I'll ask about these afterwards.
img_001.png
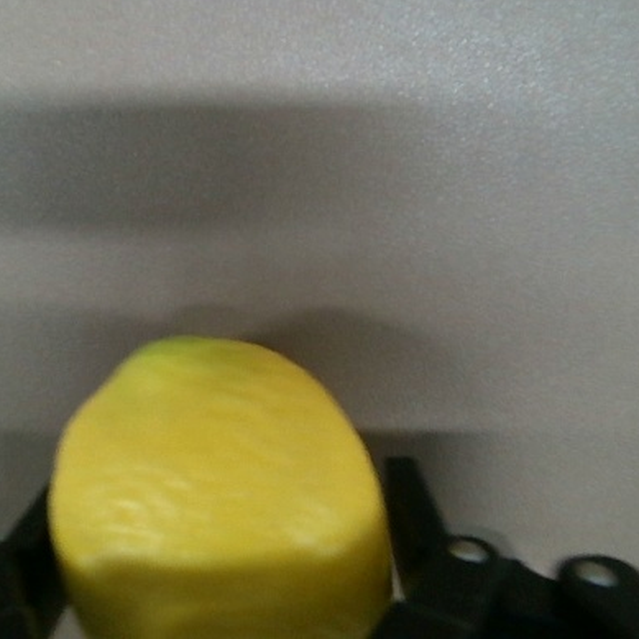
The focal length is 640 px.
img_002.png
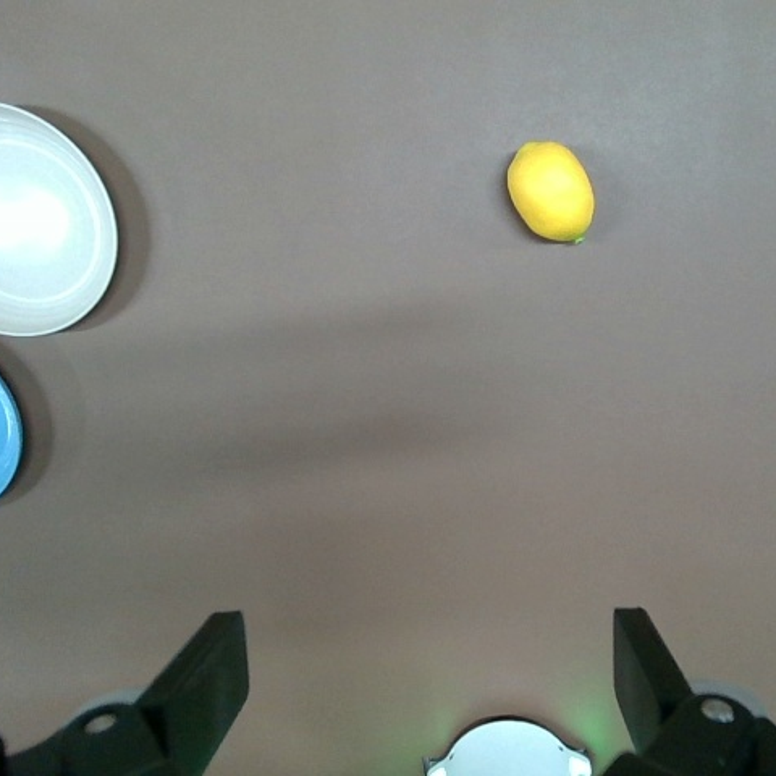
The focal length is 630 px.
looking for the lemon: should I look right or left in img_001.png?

Left.

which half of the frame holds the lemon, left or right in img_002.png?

Right.

